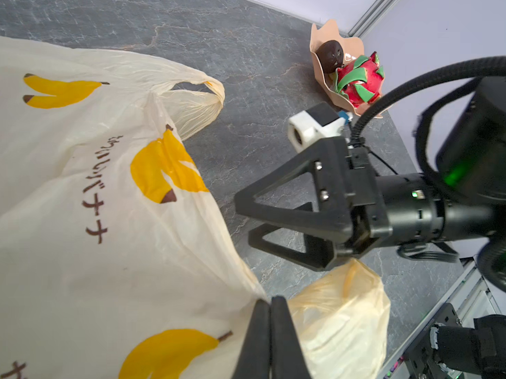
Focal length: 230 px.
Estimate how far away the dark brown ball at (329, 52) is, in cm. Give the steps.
True size: about 5.9 cm
Opposite edges: (325, 42), (336, 68)
Size in pixels = sqrt((336 - 325)^2 + (68 - 42)^2) = 28 px
Distance from the camera = focal length * true size / size in pixels = 230 * 5.9 / 28 = 48.5 cm
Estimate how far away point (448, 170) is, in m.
0.162
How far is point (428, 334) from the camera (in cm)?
42.3
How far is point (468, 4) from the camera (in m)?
0.564
